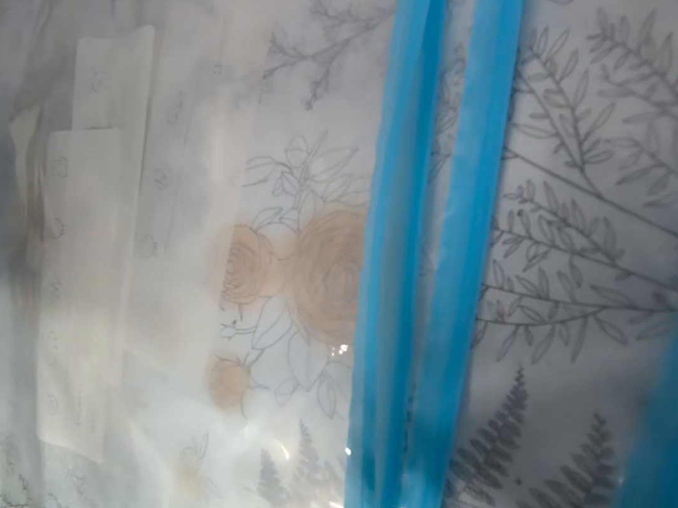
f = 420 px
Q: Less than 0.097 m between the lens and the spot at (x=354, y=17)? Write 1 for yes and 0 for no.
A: 0
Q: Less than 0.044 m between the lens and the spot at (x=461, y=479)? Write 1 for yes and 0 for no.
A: 0
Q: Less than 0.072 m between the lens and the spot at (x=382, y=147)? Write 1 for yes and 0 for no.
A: 0
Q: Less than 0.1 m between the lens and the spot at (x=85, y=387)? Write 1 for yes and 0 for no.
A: 0
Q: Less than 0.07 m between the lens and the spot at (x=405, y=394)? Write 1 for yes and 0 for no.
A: 0
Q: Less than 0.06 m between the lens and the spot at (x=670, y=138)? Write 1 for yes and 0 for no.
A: 0
